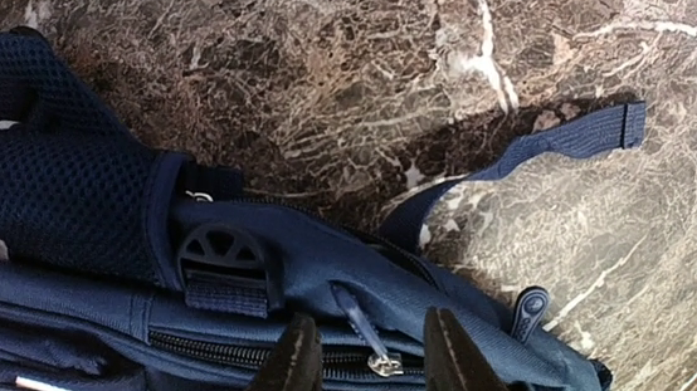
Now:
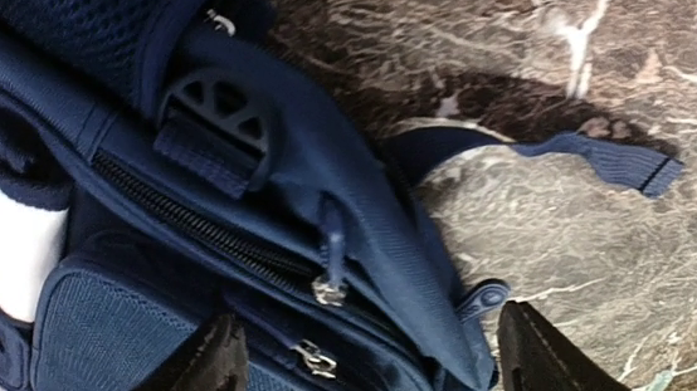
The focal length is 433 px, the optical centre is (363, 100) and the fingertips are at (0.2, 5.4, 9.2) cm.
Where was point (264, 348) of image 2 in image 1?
out of view
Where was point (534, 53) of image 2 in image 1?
[455, 96]
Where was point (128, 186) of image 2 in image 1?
[185, 348]
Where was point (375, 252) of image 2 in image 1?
[394, 310]
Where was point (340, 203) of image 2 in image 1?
[343, 284]
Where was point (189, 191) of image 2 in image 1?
[231, 330]
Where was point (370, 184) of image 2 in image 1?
[360, 259]
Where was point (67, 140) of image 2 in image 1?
[122, 332]
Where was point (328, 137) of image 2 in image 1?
[310, 239]
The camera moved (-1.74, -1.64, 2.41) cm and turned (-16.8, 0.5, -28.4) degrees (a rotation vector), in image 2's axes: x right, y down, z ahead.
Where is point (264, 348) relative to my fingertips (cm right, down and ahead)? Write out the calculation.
In image 1: out of view, so can't triangulate
Depth ≈ 11.6 cm
Right of the camera ≈ -3.1 cm
Down from the camera ≈ 7.7 cm
Offset = (right, down, depth) - fingertips = (-3.1, 7.7, 11.6) - (0.2, 5.4, 9.2) = (-3.3, 2.3, 2.4) cm
Would the fingertips close on that exact spot? no
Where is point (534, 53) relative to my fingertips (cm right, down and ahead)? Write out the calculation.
In image 1: (455, 96)
Lens distortion: too large to triangulate
Depth ≈ 15.5 cm
Right of the camera ≈ 6.5 cm
Down from the camera ≈ -1.8 cm
Offset = (right, down, depth) - fingertips = (6.5, -1.8, 15.5) - (0.2, 5.4, 9.2) = (6.3, -7.2, 6.3) cm
Would the fingertips close on that exact spot? no
